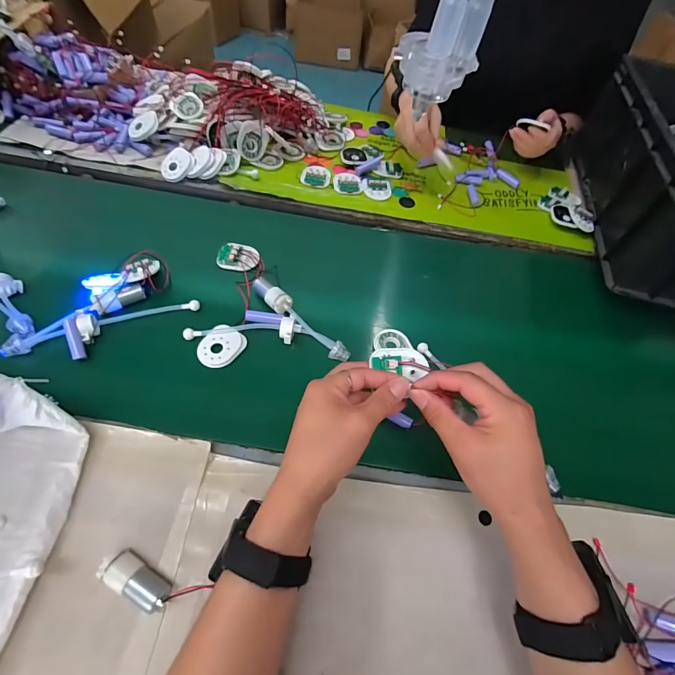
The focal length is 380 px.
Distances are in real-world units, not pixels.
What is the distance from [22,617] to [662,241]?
32.01 inches

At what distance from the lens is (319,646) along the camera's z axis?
1.061ft

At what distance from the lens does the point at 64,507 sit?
1.145ft

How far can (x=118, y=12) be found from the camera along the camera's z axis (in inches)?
58.28

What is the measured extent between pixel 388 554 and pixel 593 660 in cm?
16.6

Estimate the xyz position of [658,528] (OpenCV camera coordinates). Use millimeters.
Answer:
(331, 197, 390)

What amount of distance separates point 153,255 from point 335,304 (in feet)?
1.05

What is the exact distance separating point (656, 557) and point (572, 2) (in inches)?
37.98

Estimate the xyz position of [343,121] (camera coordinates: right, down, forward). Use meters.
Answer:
(0.012, -0.451, 0.791)

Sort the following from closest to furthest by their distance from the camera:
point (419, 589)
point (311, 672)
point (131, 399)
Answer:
point (311, 672) < point (419, 589) < point (131, 399)

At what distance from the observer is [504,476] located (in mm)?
285

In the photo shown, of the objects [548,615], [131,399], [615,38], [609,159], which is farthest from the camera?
[615,38]

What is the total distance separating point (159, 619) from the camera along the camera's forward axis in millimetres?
323

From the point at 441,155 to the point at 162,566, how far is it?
0.66 metres

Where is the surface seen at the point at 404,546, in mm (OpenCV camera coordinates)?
(66, 204, 370)

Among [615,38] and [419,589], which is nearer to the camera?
[419,589]

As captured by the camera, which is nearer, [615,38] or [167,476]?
[167,476]

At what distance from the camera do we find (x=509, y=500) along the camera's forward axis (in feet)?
0.93

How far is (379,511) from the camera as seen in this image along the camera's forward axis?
1.257 ft

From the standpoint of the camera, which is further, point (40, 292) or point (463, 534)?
point (40, 292)

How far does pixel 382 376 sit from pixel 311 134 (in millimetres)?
561

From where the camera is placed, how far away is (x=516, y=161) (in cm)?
78.5

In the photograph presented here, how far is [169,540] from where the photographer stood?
0.35m
